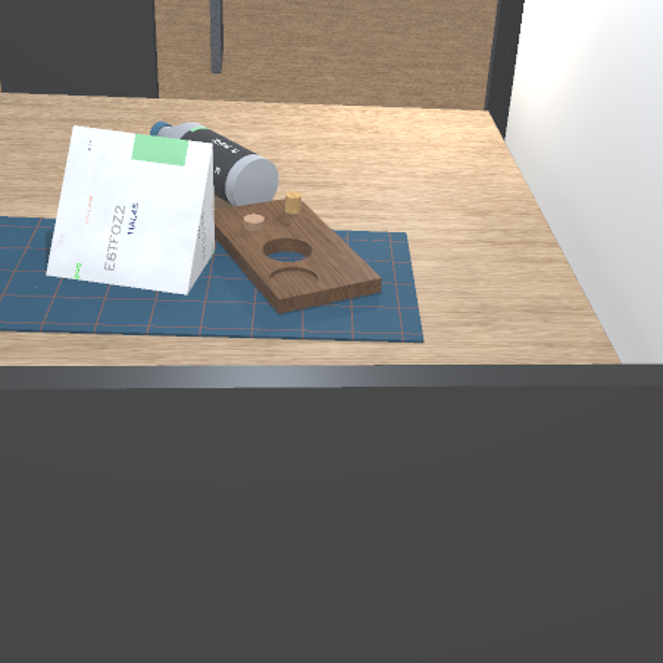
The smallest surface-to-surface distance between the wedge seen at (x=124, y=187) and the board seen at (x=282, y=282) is 0.4 inches.
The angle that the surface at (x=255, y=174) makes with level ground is 90°.
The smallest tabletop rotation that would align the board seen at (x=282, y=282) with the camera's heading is 28°.
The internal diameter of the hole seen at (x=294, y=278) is 1.9 inches.
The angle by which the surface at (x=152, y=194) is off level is 52°.
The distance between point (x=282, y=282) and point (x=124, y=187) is 7.4 inches.
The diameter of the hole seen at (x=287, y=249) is 2.1 inches.
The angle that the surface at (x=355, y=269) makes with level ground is 0°.
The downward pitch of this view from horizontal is 33°.
